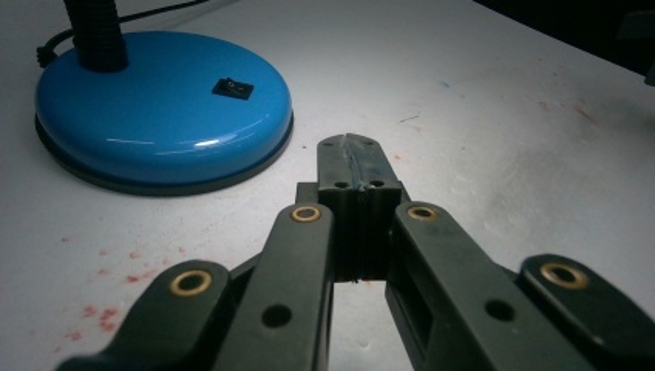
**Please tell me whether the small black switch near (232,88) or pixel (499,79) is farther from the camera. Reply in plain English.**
Pixel (499,79) sits farther back.

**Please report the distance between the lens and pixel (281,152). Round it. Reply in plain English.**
The depth is 21 cm.

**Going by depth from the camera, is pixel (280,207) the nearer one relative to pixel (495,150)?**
yep

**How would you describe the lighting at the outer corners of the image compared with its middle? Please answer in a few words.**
Darker than the middle

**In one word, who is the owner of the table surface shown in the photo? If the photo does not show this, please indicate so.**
Unknown

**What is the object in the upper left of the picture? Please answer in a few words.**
A blue lamp base

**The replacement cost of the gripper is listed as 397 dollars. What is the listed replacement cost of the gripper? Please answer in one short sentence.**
The listed replacement cost of the gripper is 397 dollars.

